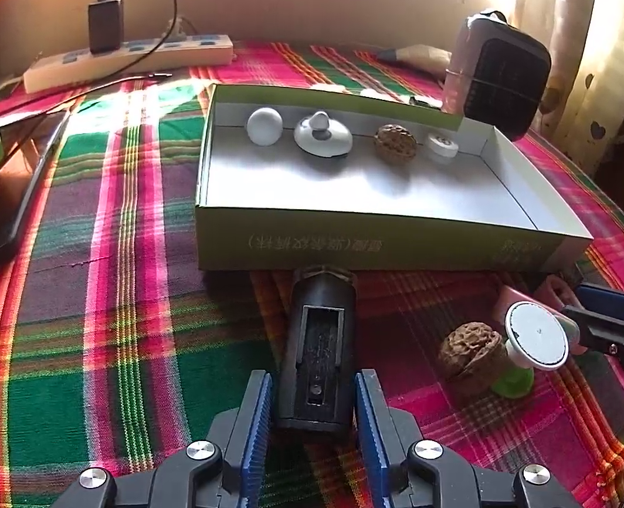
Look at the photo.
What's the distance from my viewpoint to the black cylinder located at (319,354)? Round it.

12 centimetres

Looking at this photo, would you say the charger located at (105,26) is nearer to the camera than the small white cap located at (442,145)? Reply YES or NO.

NO

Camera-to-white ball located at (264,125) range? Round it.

23 centimetres

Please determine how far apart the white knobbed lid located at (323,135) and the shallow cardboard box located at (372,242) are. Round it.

10 centimetres

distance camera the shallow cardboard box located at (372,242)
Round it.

16 centimetres

